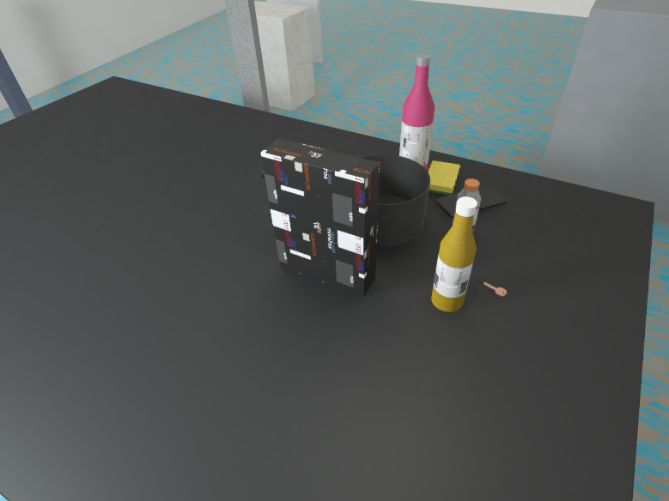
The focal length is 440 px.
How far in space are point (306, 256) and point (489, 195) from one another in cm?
50.5

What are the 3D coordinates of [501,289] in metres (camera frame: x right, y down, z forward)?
(0.325, 0.076, 0.855)

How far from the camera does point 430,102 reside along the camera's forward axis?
1.03 meters

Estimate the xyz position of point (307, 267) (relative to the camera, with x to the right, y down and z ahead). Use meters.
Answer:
(-0.055, 0.034, 0.887)

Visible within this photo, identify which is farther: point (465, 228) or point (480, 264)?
point (480, 264)

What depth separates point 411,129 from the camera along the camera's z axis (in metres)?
1.06

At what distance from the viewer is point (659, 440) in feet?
4.14

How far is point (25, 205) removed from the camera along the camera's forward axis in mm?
1134

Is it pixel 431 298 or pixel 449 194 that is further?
pixel 449 194

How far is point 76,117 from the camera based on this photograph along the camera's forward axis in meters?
1.51

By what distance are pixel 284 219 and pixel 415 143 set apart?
0.44m

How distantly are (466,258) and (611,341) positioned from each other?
29.9 cm

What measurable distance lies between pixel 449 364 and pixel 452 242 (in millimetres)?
206

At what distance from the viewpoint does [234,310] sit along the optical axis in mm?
846

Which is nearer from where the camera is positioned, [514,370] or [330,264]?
[514,370]

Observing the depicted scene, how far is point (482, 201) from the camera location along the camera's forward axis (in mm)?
1059

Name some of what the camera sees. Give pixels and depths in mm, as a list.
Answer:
- sponge [443,177]: 1114 mm
- bottle [418,116]: 1032 mm

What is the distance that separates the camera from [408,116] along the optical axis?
1.04 metres
